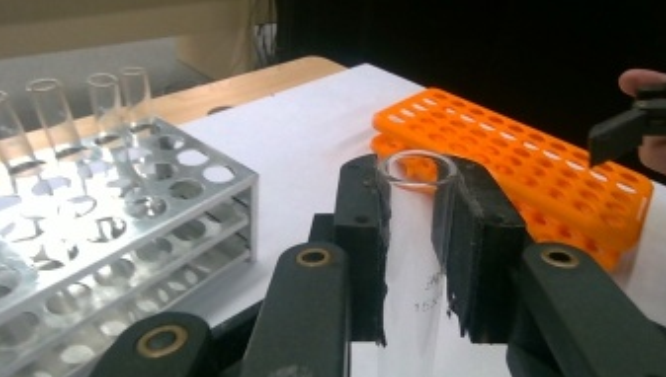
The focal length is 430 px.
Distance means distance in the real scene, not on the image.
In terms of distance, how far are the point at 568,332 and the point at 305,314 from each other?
36mm

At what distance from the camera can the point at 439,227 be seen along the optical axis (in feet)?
0.286

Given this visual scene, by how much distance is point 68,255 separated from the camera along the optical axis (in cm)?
20.1

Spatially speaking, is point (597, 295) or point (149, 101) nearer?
point (597, 295)

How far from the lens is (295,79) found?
0.625m

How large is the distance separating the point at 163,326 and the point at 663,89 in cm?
31.2

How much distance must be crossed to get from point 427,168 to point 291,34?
4.990 feet

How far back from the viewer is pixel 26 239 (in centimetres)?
20.6

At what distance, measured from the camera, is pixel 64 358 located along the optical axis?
21.9 centimetres

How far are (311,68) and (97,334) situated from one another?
0.521 meters

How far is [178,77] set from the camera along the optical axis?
82.52 inches

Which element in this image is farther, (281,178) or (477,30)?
(477,30)

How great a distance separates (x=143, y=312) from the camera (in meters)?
0.247

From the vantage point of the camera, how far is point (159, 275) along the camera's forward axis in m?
0.239

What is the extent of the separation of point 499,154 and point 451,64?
0.940m

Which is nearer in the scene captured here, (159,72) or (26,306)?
(26,306)

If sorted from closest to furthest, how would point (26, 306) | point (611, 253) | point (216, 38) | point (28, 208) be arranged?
point (26, 306)
point (28, 208)
point (611, 253)
point (216, 38)

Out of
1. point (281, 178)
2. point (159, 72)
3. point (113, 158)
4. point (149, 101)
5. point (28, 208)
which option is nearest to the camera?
point (28, 208)

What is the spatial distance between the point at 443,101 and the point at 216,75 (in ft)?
5.978

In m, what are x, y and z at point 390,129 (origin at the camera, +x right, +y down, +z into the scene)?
(0.054, -0.055, 0.398)

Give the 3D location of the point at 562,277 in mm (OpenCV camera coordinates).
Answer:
(37, 14, 66)

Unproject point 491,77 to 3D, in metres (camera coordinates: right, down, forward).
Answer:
(0.439, -0.307, 1.155)

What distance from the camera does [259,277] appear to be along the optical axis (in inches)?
11.72
